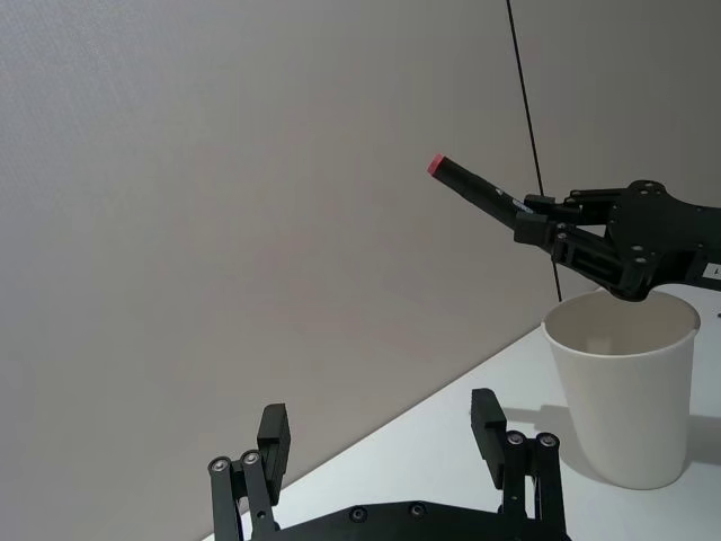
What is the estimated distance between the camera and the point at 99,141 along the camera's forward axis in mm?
295

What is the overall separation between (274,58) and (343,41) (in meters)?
0.062

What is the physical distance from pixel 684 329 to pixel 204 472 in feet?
1.173

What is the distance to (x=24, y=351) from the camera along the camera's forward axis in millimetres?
289

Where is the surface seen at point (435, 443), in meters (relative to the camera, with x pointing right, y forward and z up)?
(0.065, 0.392, -0.159)

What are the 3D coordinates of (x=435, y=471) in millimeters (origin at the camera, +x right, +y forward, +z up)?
(61, 364, -171)

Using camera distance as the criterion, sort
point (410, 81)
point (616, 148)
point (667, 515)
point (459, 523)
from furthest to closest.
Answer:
point (616, 148), point (410, 81), point (667, 515), point (459, 523)

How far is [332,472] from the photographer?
39.0 cm

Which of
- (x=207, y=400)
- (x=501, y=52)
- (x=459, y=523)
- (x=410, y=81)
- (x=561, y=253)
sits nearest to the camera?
(x=459, y=523)

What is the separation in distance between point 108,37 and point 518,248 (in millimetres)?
411

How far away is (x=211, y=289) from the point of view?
340 millimetres

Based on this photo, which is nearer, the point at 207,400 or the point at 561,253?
the point at 561,253

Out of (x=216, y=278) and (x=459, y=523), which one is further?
(x=216, y=278)

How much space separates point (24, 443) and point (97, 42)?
27.0cm

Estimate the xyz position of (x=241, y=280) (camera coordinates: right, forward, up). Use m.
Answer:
(-0.095, 0.350, -0.013)

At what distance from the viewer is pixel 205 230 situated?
333 millimetres

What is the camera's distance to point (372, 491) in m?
0.359

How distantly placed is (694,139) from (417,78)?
17.92 inches

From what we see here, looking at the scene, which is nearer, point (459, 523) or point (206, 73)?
point (459, 523)

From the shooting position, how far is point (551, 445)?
0.140m

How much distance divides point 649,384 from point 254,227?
285 mm

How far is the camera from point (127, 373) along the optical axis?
1.049ft

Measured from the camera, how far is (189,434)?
346 millimetres
